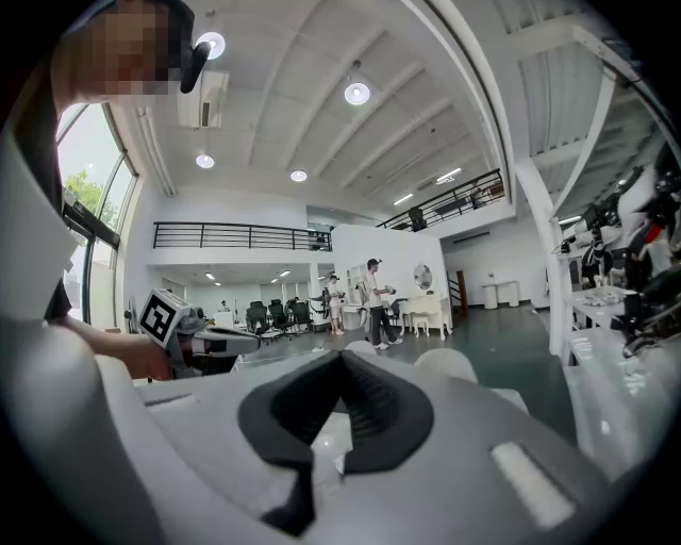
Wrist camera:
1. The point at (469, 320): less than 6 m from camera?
Yes
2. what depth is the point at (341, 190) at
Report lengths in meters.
About 7.468 m
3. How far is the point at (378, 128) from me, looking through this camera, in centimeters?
About 443.6 cm
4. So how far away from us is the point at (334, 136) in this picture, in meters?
About 4.771 m
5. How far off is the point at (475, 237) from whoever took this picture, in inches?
About 174.9 in
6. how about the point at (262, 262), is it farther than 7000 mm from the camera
No
